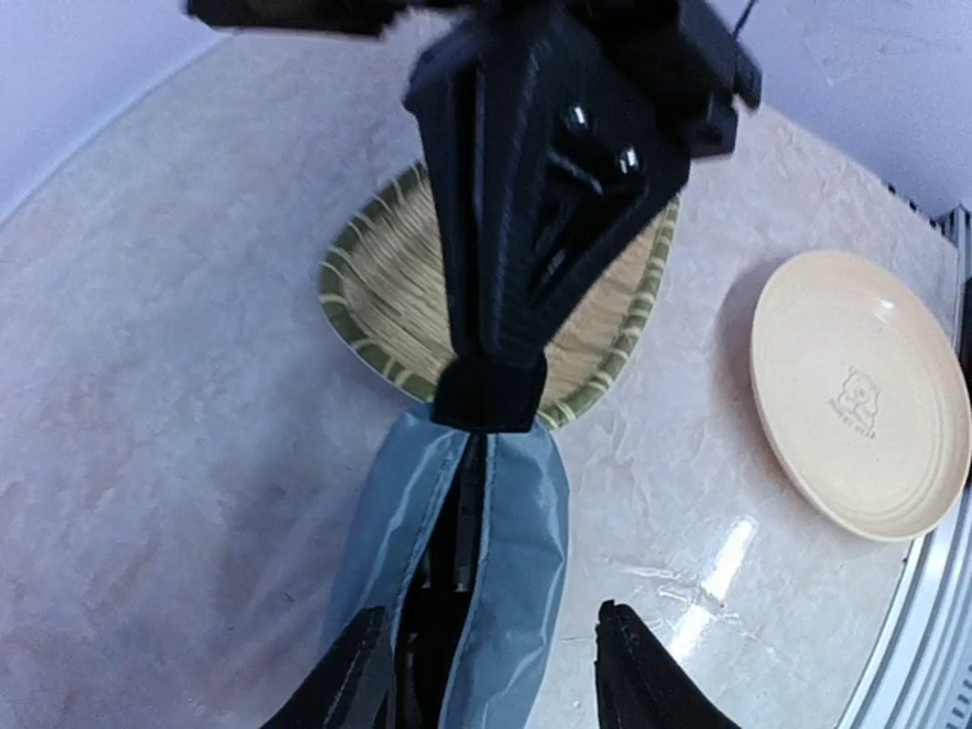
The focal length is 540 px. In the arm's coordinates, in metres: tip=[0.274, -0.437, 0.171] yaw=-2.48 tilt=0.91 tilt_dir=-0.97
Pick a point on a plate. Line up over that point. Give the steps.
Plate: pixel (861, 395)
Spot straight below the gripper: (477, 621)
Error right in the image ≈ 0.260 m
Error up in the image ≈ 0.111 m
Image right, in the arm's axes = (cos(yaw), sin(yaw)) = (cos(-2.48), sin(-2.48)) = (-0.789, -0.614)
Image up, in the arm's axes = (-sin(yaw), cos(yaw)) = (0.614, -0.789)
Move = error right · image right + error up · image up = 0.260 · (-0.789, -0.614) + 0.111 · (0.614, -0.789) = (-0.137, -0.247) m
Goal = tip + move = (0.274, -0.437) + (-0.137, -0.247) = (0.137, -0.684) m
Distance to move = √((-0.137)² + (-0.247)²) = 0.282 m
Lined up already (within 0.02 m)? 0.282 ≥ 0.02, so no
